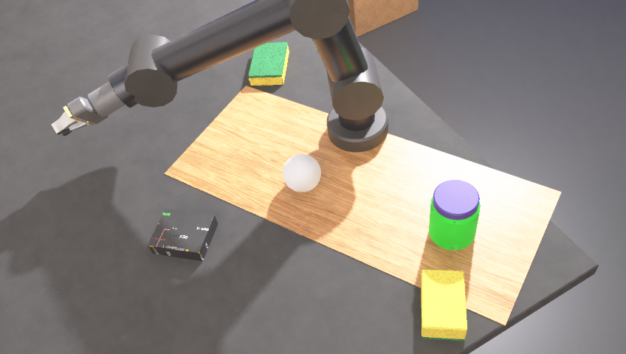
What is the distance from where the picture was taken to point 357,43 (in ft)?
3.061

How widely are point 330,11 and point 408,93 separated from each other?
364mm

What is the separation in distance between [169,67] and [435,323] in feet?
1.943

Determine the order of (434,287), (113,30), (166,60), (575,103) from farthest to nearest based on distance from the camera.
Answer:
(575,103), (113,30), (166,60), (434,287)

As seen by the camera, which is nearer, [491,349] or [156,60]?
[156,60]

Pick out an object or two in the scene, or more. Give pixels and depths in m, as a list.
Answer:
- jar (454,214): 0.842 m
- box (183,234): 0.961 m

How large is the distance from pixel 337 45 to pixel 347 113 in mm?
135

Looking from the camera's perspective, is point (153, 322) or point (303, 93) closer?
point (153, 322)

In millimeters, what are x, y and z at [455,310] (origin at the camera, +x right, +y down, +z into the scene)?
(200, 186, 809)

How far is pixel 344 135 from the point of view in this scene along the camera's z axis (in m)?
1.052

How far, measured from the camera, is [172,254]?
963mm

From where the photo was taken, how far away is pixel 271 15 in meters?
0.875

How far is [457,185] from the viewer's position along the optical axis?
0.873 m

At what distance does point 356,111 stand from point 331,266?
10.65 inches

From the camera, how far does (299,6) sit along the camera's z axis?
2.719ft

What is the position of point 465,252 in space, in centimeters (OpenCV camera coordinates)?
(23.9, 11.9, 90.9)

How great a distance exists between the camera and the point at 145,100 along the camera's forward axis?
40.11 inches

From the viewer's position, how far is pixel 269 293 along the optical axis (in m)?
0.904
